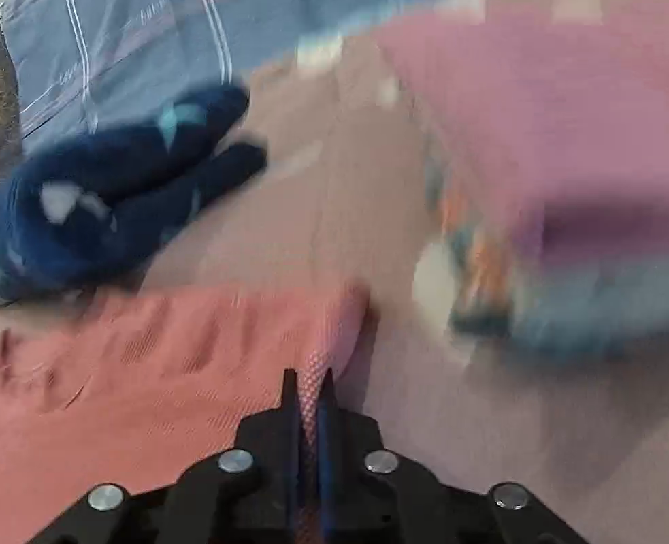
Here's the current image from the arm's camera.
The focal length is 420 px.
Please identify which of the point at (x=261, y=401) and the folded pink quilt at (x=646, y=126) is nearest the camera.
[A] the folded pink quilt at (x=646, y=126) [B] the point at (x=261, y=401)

[A] the folded pink quilt at (x=646, y=126)

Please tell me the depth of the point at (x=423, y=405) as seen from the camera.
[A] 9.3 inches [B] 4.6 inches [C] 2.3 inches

[B] 4.6 inches

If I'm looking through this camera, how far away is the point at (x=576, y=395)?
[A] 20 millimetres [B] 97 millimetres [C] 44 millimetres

[B] 97 millimetres

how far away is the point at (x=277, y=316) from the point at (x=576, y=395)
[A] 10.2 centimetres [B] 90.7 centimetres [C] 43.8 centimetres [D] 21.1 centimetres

[A] 10.2 centimetres

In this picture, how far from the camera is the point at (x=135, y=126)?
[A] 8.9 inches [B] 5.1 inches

[A] 8.9 inches

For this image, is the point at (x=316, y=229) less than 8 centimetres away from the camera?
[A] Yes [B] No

[B] No

